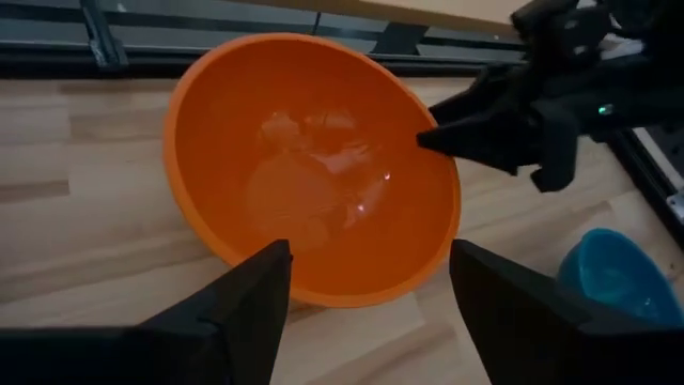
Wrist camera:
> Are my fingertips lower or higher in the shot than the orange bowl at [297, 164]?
lower
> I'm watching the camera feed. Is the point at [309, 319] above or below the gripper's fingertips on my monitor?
below
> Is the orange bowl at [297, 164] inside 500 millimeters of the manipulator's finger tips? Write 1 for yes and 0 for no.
1
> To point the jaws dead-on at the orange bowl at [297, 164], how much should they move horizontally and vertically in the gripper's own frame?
left 54 millimeters / down 26 millimeters
